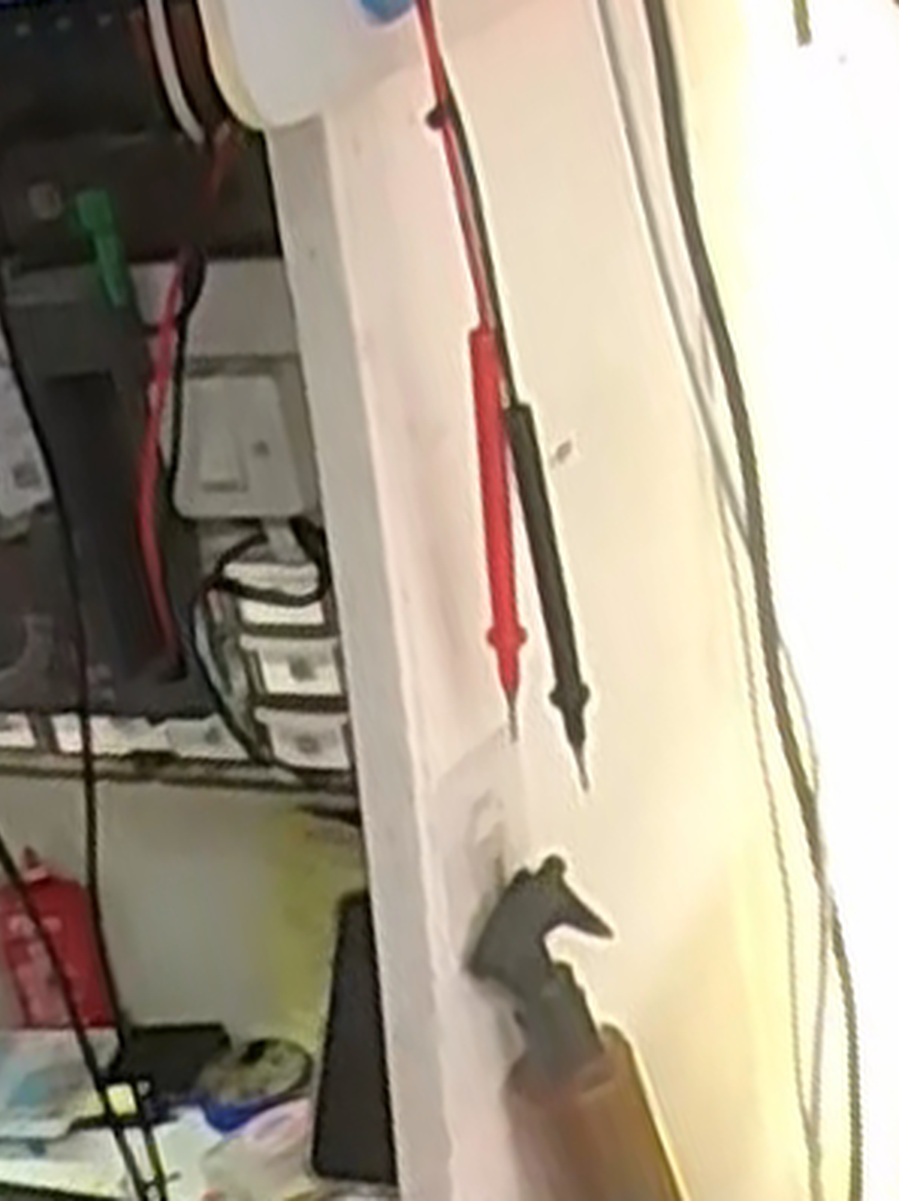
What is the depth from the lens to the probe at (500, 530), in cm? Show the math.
Edges: (487, 325), (513, 737)
Real size across the line of sight ≈ 11.2 cm
Size in the image = √((513 - 487)² + (737 - 325)²) = 413 px
Focal length ≈ 2150 px
Distance = focal length × real size / size in the image = 2150 × 11.2 / 413 = 58.3 cm
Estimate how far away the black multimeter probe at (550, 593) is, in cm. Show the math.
Edges: (523, 401), (585, 787)
Real size across the line of sight ≈ 10.8 cm
Size in the image = √((585 - 523)² + (787 - 401)²) = 391 px
Distance = focal length × real size / size in the image = 2150 × 10.8 / 391 = 59.4 cm
